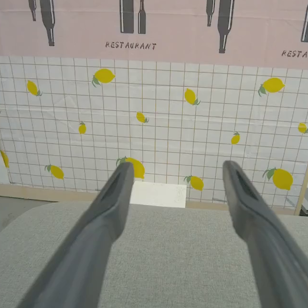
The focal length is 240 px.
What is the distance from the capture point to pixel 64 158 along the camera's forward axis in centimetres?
100.5

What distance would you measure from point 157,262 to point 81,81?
0.739 m

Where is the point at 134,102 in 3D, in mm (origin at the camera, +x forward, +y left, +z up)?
(865, 71, 194)

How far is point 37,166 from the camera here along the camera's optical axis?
1.039 metres

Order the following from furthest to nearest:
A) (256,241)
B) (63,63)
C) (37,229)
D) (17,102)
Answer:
(17,102) > (63,63) > (37,229) > (256,241)

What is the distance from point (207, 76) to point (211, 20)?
173mm

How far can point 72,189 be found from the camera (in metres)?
1.060

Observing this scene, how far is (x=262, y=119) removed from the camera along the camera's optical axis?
0.819 metres

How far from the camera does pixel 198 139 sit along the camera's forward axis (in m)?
0.885

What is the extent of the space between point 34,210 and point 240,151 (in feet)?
2.321

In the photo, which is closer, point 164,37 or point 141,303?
point 141,303

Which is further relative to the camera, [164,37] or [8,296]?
[164,37]

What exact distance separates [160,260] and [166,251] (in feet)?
0.060

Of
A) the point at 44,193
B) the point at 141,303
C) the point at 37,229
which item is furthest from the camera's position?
the point at 44,193

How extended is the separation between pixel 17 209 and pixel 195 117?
872 mm

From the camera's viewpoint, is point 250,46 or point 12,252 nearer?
point 12,252

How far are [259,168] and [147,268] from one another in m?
0.725

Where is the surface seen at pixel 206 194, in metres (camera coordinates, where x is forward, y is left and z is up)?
(0.964, -0.220, -0.167)

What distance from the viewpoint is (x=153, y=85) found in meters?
0.834

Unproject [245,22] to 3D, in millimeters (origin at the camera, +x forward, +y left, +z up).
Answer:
(719, -294, 424)

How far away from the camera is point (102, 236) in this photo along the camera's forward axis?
7.6 centimetres

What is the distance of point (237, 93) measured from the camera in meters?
0.801

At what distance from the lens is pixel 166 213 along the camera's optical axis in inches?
16.92
